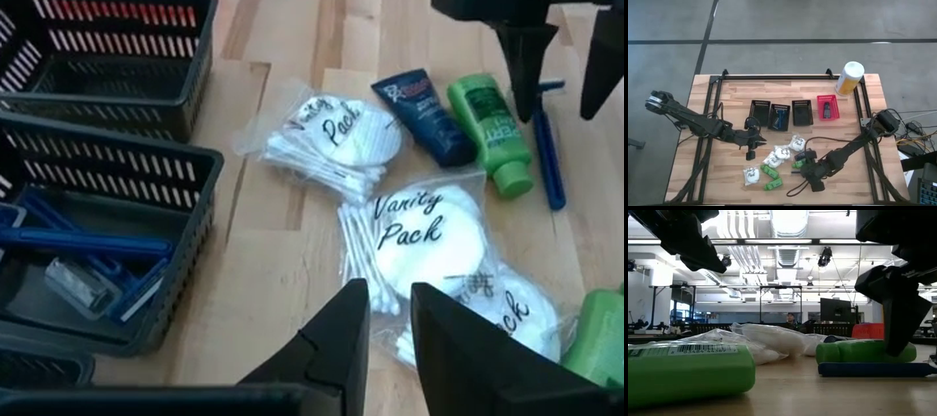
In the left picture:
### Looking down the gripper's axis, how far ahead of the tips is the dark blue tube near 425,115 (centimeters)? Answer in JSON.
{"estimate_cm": 20.6}

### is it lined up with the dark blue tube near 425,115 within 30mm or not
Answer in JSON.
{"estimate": false}

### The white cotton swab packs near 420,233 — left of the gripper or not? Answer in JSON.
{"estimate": false}

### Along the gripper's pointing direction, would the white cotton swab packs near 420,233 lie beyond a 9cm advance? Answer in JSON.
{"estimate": true}

